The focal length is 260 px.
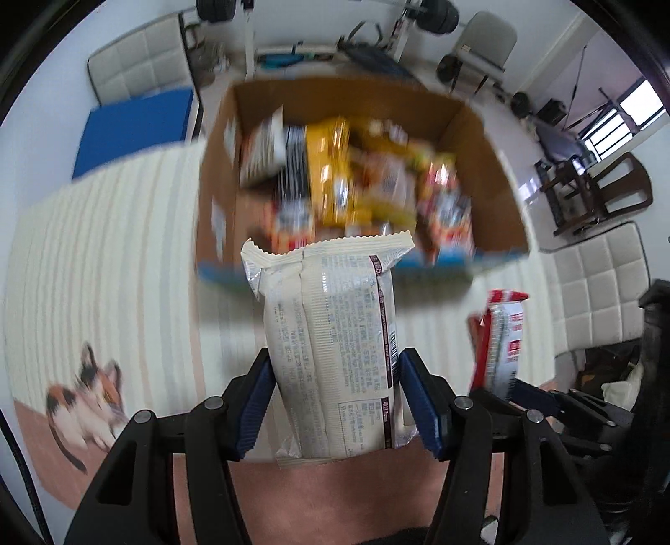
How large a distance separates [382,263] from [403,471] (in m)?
0.32

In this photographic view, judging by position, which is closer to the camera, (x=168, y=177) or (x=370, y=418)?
(x=370, y=418)

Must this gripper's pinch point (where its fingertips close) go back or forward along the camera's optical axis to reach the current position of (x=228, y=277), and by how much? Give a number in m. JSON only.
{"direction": "forward", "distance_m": 0.078}

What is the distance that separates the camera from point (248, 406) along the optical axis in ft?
0.25

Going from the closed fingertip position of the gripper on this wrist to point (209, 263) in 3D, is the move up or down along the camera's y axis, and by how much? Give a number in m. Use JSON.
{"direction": "up", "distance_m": 0.053}

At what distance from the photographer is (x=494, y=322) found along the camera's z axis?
0.476 feet

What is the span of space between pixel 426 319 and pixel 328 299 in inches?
10.04

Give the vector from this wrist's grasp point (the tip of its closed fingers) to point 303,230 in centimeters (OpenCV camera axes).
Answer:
(-3.4, -8.9, 12.7)

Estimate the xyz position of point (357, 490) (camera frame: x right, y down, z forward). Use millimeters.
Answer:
(28, 274, 260)

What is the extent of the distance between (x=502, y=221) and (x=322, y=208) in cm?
22.1

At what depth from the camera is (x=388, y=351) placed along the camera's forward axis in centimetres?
9.9

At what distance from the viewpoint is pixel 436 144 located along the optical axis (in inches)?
14.45

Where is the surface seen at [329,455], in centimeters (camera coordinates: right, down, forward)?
(-0.3, 7.8, 9.8)

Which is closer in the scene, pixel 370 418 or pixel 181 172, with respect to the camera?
pixel 370 418

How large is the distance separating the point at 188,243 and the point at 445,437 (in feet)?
1.12

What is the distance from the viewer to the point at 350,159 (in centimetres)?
31.2

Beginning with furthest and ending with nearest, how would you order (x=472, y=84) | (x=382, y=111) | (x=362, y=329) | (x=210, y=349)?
(x=472, y=84) → (x=382, y=111) → (x=210, y=349) → (x=362, y=329)

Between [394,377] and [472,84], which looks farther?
[472,84]

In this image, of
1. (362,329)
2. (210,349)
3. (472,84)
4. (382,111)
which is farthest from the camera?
(472,84)

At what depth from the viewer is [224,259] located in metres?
0.26

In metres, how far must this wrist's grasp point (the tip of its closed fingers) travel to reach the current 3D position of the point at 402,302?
0.20

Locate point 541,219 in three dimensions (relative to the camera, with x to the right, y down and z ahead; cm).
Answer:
(145.4, -45.5, 135.6)

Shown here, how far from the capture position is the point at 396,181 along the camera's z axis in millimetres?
294

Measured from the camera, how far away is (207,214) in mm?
216

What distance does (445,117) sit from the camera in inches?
12.32

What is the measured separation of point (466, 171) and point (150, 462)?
1.369 ft

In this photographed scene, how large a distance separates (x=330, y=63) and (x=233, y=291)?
1984mm
